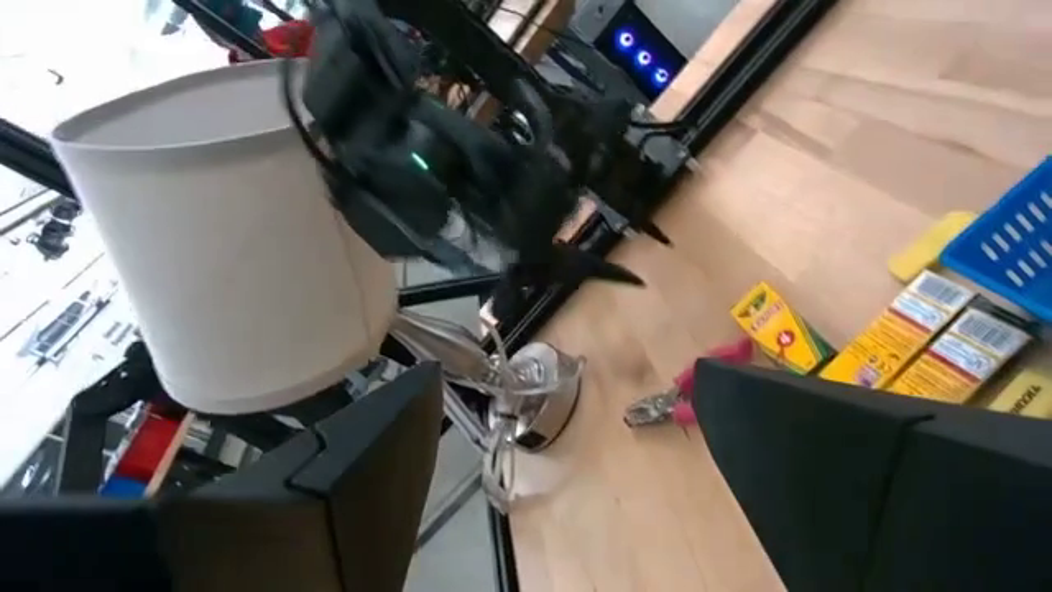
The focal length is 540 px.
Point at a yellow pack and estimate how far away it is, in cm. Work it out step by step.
Pixel: (776, 328)
Edge pixels: (764, 349), (797, 315)
Apparent size = √((797 − 764)² + (349 − 315)²) = 47 px
Actual size ≈ 3.6 cm
Depth = focal length × actual size / apparent size = 540 × 3.6 / 47 = 41.4 cm
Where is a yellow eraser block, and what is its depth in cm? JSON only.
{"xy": [918, 257], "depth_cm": 36.2}
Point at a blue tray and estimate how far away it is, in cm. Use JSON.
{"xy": [998, 254], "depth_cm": 29.2}
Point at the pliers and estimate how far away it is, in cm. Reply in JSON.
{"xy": [666, 405], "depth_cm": 46.9}
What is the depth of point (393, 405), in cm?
8.4
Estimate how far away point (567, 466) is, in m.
0.554
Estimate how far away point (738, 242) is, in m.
0.516
